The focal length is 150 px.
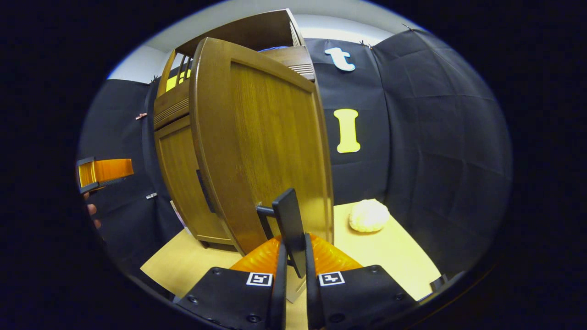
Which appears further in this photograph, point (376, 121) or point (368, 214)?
point (376, 121)

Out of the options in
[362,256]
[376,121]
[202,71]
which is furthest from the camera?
[376,121]

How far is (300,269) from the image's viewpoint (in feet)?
0.39

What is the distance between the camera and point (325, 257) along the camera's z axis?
0.09m

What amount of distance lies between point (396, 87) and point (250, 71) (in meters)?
1.06

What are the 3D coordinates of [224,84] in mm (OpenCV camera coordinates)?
(-61, -83, 96)

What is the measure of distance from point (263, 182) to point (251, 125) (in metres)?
0.07

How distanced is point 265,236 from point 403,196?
3.526 ft

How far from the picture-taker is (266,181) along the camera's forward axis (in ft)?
0.52

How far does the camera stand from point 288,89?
20.1cm

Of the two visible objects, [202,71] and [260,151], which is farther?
[260,151]

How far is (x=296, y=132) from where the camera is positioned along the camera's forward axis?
225mm

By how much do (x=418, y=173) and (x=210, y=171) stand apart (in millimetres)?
1026

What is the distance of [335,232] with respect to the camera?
57.0cm

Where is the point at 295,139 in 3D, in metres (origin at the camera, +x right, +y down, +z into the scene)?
(0.000, -0.051, 0.221)

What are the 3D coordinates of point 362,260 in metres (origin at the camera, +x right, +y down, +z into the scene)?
(0.235, 0.358, 0.374)

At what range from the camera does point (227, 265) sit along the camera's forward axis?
417mm

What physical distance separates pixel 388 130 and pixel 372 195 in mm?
583

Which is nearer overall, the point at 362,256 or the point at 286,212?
the point at 286,212

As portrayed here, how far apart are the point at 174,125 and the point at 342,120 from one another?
0.89 metres

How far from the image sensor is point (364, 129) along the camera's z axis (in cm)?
88.5

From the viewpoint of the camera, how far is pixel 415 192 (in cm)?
71.0

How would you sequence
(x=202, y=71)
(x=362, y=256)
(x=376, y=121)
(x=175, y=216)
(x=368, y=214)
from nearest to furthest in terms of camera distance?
(x=202, y=71), (x=362, y=256), (x=368, y=214), (x=175, y=216), (x=376, y=121)
